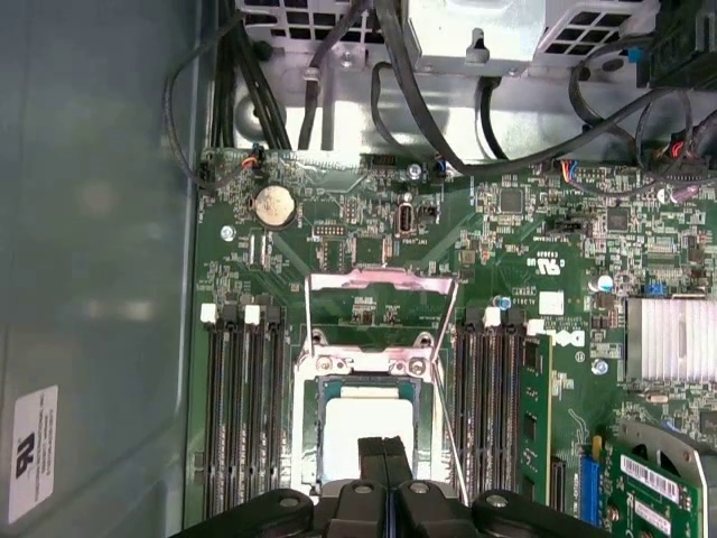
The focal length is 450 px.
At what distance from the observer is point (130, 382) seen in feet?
0.539

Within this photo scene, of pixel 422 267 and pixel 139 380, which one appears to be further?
pixel 422 267

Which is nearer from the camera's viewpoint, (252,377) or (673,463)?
(673,463)

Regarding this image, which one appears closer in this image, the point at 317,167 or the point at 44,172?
the point at 44,172

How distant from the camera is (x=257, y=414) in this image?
22.1 cm

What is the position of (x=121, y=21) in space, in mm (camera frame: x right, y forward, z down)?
(-79, 148, -85)

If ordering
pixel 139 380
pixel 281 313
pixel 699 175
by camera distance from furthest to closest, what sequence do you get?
pixel 699 175, pixel 281 313, pixel 139 380

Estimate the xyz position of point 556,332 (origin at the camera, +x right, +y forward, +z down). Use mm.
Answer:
(105, 231, 31)

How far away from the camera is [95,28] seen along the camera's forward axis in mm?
132

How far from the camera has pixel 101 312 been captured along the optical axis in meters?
0.142

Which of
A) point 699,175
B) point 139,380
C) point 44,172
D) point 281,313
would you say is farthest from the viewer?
point 699,175

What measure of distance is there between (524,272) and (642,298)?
6.2 centimetres

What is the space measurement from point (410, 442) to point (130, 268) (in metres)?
0.148

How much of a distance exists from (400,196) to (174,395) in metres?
0.148

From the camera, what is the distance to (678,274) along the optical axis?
0.772 feet

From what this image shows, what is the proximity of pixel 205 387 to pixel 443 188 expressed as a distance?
0.157 meters

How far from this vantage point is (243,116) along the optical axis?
0.246 meters

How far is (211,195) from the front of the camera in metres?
0.227

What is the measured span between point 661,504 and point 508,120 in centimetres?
19.6

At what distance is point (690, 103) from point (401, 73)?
0.588 ft

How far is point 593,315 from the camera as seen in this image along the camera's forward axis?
0.232 meters

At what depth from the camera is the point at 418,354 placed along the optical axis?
0.223m

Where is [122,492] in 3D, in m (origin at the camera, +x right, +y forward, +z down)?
(-0.085, 0.161, 0.080)
